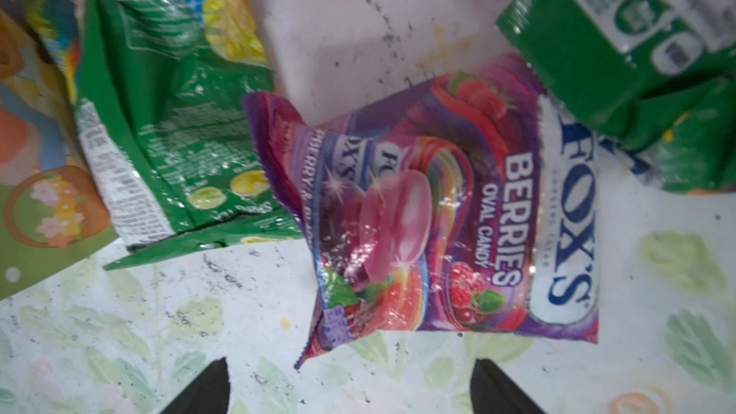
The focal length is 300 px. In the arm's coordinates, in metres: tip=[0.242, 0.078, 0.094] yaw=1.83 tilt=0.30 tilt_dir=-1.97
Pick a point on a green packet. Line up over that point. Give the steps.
Green packet: pixel (169, 65)
Spot straight below the gripper: (368, 303)
Gap right in the image ≈ -0.094 m
Gap up in the image ≈ 0.093 m
Image right, in the arm's axes = (cos(yaw), sin(yaw)) = (cos(1.83), sin(1.83)) = (-0.256, 0.967)
Image up, in the arm's axes = (-sin(yaw), cos(yaw)) = (-0.967, -0.256)
Move = gap right × image right + gap up × image up = -0.094 × (-0.256, 0.967) + 0.093 × (-0.967, -0.256) = (-0.066, -0.115) m
Target = tip + move = (0.242, 0.078) + (-0.066, -0.115) = (0.176, -0.037) m
Distance to move = √((-0.066)² + (-0.115)²) = 0.133 m
Lined up before the move (within 0.02 m)? 0.133 ≥ 0.02, so no
